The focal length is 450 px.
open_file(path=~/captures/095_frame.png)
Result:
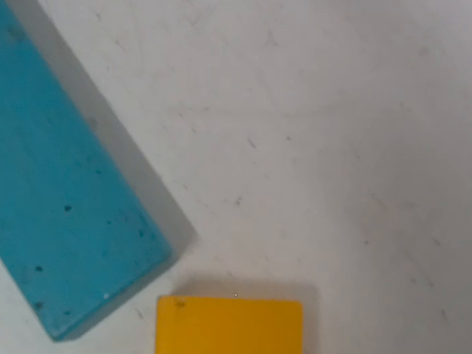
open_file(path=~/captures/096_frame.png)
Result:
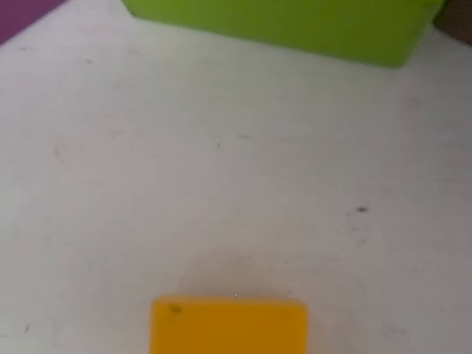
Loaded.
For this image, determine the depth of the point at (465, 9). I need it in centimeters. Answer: 9.5cm.
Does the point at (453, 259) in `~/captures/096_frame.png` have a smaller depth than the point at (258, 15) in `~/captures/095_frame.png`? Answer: Yes.
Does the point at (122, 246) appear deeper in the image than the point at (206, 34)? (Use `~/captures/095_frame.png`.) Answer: No.
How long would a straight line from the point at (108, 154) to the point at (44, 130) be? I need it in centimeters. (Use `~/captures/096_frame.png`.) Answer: 1.7cm.
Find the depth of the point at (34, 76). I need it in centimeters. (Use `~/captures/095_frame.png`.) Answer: 9.7cm.
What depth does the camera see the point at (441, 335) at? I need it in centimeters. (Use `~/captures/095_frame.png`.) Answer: 10.0cm.
